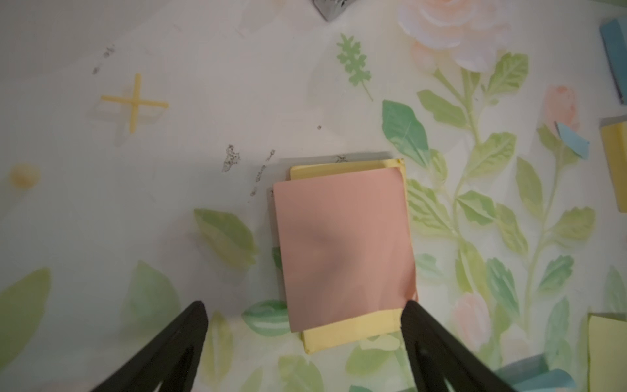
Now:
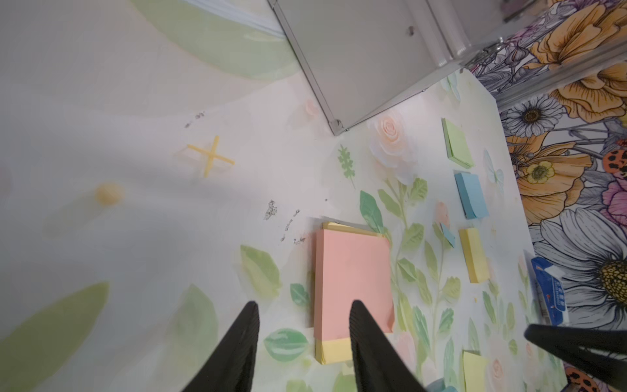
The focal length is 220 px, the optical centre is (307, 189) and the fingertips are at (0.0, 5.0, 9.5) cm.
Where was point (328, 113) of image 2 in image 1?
out of view
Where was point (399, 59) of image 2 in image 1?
out of view
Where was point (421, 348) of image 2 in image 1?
[501, 313]
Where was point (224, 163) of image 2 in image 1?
[153, 109]
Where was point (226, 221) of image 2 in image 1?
[172, 184]
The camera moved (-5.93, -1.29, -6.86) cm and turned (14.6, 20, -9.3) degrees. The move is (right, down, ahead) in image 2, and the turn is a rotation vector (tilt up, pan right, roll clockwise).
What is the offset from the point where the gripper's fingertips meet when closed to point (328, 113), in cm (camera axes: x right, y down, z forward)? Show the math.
In image 1: out of view, so can't triangulate
Depth by eye ~ 23.6 cm
Right of the camera ~ 2.3 cm
Down from the camera ~ -7.6 cm
Offset = (right, down, depth) - fingertips = (2.3, -7.6, 23.6) - (0.0, 5.0, 9.5) = (2.3, -12.6, 14.1) cm
Would the fingertips close on that exact spot? no
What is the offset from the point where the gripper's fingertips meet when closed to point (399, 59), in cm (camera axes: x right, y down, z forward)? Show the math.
In image 1: out of view, so can't triangulate
Depth by eye ~ 16.7 cm
Right of the camera ~ 7.1 cm
Down from the camera ~ -9.2 cm
Offset = (right, down, depth) - fingertips = (7.1, -9.2, 16.7) - (0.0, 5.0, 9.5) = (7.1, -14.2, 7.2) cm
Would the fingertips close on that exact spot? no
